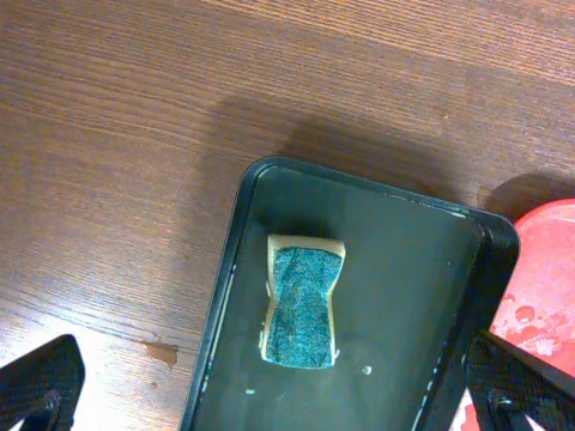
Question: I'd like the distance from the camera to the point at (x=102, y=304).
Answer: 31.3 cm

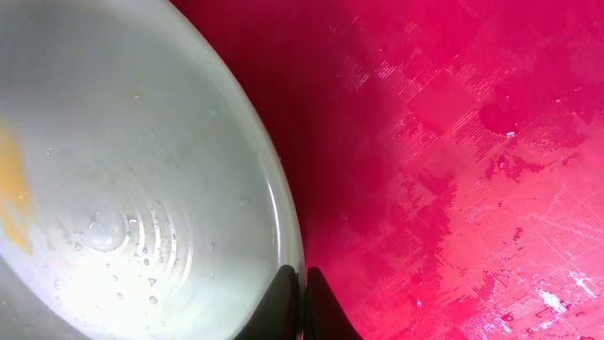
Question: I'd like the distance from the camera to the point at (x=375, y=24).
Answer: 8.2 cm

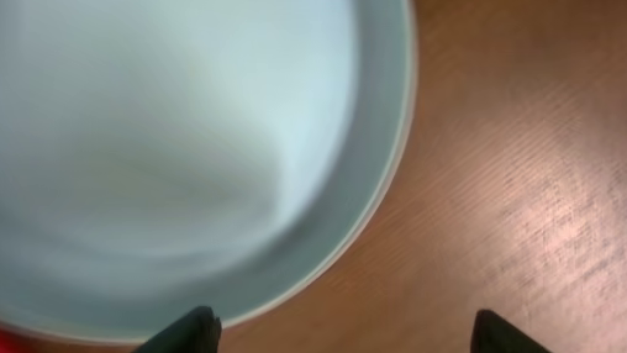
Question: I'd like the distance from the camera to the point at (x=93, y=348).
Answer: 17.0 cm

